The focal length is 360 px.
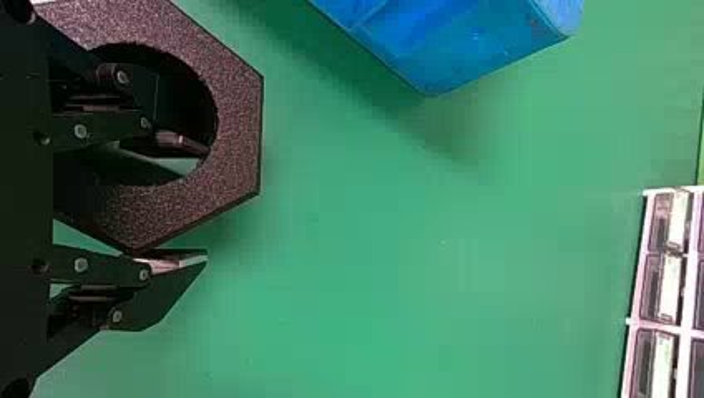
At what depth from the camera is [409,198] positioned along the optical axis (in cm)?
23.7

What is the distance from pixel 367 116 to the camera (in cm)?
22.7

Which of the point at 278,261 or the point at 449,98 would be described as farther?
the point at 449,98

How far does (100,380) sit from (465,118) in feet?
0.867

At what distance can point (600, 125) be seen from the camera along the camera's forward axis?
357mm

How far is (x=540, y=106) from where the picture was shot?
313mm

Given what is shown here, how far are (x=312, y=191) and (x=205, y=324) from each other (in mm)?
87

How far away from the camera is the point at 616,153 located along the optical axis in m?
0.369

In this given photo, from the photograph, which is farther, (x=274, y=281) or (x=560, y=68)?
(x=560, y=68)

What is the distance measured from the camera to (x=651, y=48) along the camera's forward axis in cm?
41.5

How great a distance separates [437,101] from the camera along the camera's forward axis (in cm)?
25.7

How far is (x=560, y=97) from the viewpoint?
327 millimetres

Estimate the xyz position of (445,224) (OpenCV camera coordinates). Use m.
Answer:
(0.065, 0.016, 0.253)

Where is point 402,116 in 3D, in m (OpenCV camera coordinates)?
(0.033, -0.057, 0.241)

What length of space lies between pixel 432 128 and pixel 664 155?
35.6cm

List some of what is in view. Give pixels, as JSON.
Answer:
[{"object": "bin", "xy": [465, 48]}, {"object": "nut", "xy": [238, 125]}]

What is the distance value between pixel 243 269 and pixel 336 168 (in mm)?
77

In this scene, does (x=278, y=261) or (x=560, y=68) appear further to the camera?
(x=560, y=68)
